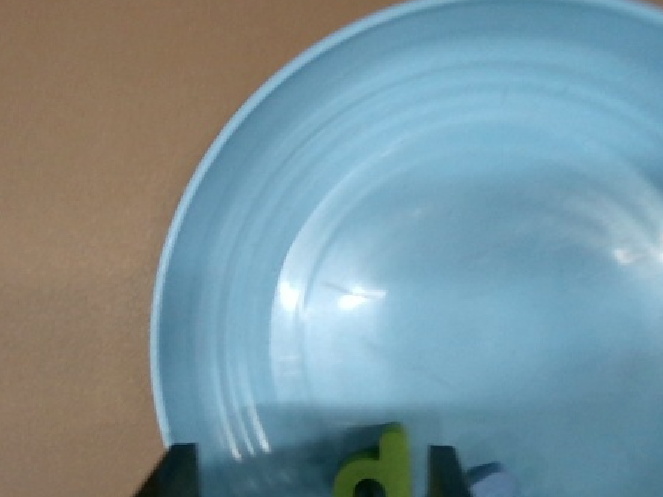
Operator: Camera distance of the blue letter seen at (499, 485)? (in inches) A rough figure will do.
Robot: Approximately 7 inches
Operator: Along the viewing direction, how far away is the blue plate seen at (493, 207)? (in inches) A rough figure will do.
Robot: Approximately 7 inches
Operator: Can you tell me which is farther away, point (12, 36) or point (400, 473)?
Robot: Point (12, 36)
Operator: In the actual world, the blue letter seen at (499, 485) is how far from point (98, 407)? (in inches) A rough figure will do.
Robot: Approximately 5 inches
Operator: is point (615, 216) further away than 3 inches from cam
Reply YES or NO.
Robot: YES
